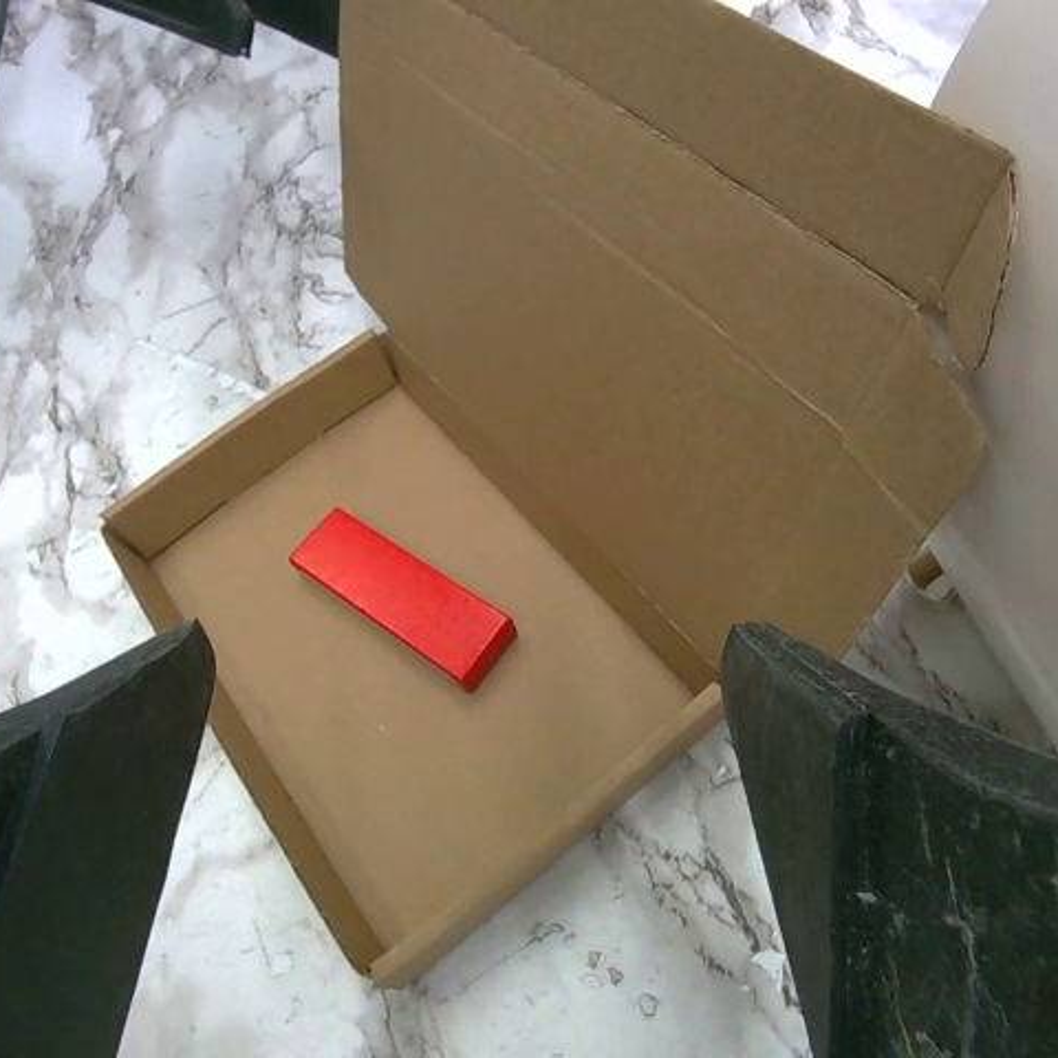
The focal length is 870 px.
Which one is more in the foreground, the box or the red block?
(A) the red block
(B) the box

B

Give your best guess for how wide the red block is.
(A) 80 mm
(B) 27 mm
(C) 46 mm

B

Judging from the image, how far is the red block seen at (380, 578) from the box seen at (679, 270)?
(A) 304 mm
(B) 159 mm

B

